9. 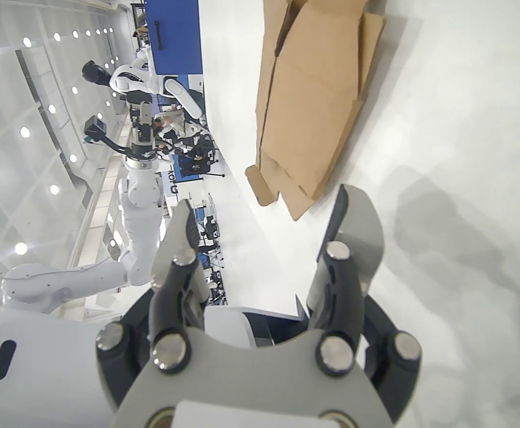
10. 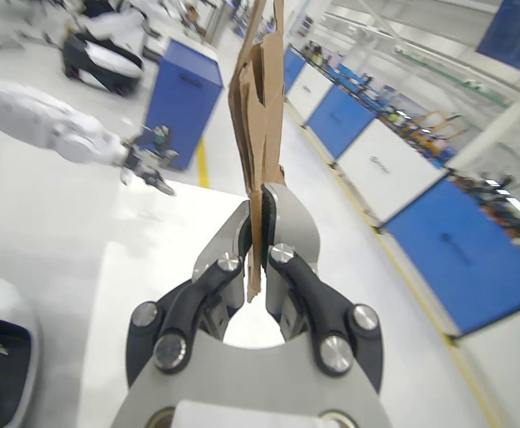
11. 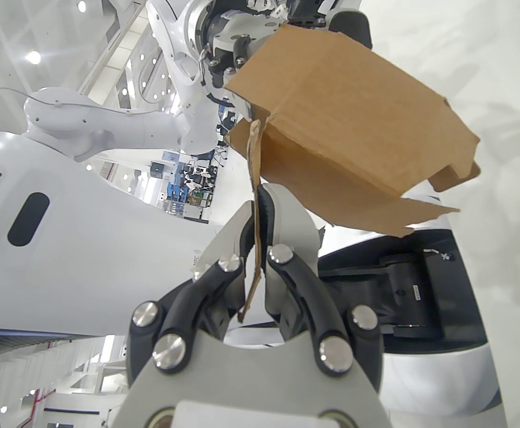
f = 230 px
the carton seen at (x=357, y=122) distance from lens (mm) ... 122
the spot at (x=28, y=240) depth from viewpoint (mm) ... 241
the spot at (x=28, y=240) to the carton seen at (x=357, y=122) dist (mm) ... 354
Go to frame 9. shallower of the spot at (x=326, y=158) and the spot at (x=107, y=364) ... spot at (x=107, y=364)
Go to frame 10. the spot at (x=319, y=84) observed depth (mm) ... 4836
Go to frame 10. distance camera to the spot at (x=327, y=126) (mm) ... 4677
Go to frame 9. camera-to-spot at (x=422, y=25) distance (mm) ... 94
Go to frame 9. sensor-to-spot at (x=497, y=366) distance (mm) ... 92
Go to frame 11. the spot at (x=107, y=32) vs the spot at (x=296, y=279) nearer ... spot at (x=296, y=279)
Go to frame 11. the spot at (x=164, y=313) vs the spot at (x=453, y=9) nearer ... spot at (x=164, y=313)
